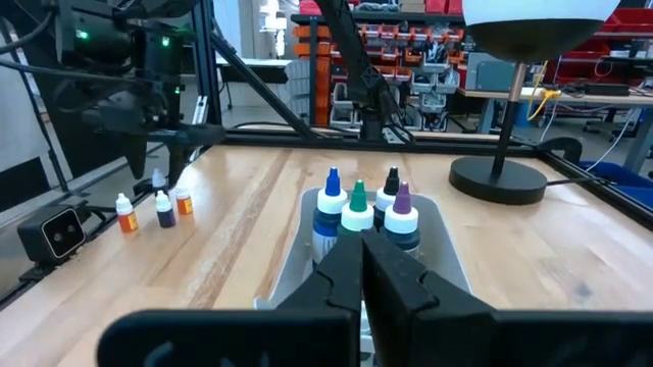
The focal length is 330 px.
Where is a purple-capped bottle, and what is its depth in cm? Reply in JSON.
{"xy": [400, 229], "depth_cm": 27.3}
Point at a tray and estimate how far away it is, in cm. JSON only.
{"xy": [439, 256], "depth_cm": 28.9}
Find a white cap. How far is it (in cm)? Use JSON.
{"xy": [164, 207], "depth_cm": 41.7}
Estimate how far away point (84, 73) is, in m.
0.368
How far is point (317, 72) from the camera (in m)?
2.529
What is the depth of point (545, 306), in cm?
31.5
